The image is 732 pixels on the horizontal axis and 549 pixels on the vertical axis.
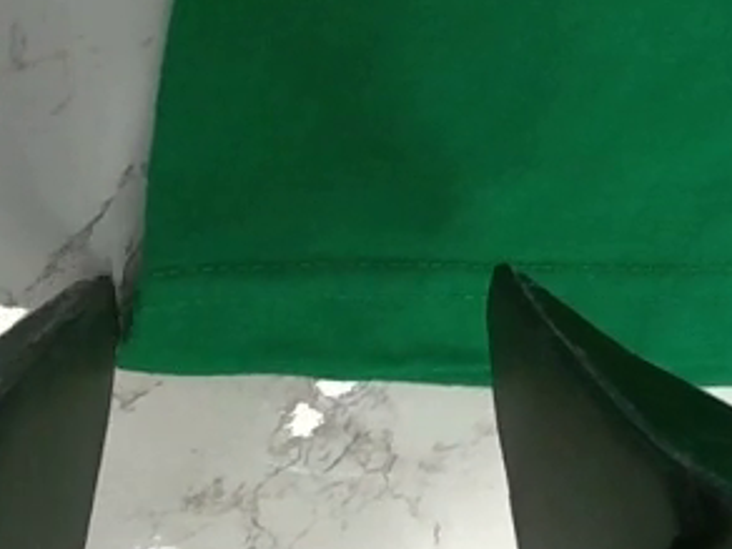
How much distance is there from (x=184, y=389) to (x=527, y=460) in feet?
0.211

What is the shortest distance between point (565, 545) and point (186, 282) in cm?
7.2

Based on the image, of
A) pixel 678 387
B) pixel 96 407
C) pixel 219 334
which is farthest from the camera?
pixel 219 334

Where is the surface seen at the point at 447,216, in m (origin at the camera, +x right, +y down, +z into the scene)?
(0.013, -0.010, 0.162)

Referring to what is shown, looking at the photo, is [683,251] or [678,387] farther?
[683,251]

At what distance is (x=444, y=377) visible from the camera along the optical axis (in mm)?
180

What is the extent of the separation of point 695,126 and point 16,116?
4.16 inches

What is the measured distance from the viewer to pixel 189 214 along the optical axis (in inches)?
5.82

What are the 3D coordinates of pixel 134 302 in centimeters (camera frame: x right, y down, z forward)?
(-3.6, 0.4, 15.3)

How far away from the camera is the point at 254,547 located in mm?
189

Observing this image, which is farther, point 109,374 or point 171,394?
point 171,394

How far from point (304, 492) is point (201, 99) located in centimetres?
8.1

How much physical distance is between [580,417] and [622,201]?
0.074 meters

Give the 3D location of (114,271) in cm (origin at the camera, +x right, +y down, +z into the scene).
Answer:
(-3.9, 0.0, 15.0)

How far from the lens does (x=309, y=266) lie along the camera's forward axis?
15.9 cm

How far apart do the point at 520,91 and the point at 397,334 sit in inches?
1.86

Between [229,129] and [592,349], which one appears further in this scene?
[229,129]

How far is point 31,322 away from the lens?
4.74 inches

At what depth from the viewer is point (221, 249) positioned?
153 millimetres

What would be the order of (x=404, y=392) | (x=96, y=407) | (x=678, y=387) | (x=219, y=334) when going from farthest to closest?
(x=404, y=392) > (x=219, y=334) > (x=96, y=407) > (x=678, y=387)

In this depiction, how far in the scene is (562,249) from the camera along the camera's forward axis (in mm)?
172

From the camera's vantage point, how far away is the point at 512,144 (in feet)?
0.512

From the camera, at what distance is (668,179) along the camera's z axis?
165mm
